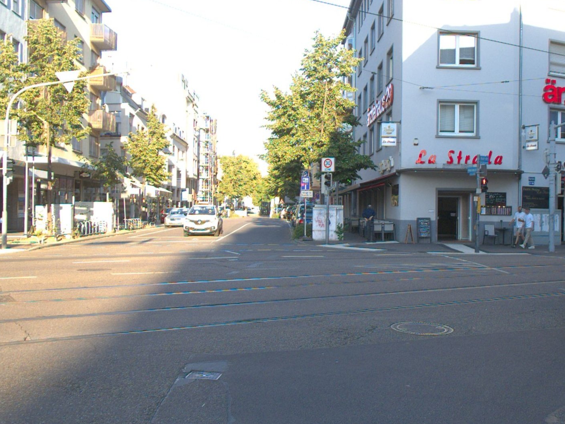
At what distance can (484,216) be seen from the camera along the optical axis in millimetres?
29860

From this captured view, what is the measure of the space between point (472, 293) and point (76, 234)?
22.9 meters

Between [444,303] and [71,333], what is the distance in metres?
5.61

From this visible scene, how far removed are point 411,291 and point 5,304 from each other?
674cm

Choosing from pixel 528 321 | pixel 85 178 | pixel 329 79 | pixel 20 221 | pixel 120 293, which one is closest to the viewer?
pixel 528 321

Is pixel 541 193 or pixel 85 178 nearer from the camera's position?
pixel 541 193

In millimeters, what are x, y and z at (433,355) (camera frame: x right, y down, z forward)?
(1557, 1411, 6650)

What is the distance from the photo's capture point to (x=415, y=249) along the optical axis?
85.2 feet

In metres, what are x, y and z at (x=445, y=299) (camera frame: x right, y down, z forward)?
(2.67, 1.38, 10.55)

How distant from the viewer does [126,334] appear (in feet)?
25.2

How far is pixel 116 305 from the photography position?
9.91 metres

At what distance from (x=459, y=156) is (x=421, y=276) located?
16795 mm

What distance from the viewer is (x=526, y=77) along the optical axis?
30.1 metres

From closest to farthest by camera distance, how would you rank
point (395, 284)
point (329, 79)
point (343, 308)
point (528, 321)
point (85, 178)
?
1. point (528, 321)
2. point (343, 308)
3. point (395, 284)
4. point (329, 79)
5. point (85, 178)

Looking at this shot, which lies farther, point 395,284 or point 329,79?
point 329,79

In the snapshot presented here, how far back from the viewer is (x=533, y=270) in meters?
16.1

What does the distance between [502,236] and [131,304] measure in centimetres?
2352

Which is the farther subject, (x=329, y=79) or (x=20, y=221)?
(x=20, y=221)

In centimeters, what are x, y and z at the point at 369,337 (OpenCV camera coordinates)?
(101, 139, 753)

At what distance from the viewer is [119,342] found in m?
7.28

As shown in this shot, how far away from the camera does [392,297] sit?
10.9 m

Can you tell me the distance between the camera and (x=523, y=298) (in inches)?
429

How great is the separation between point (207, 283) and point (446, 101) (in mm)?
20164
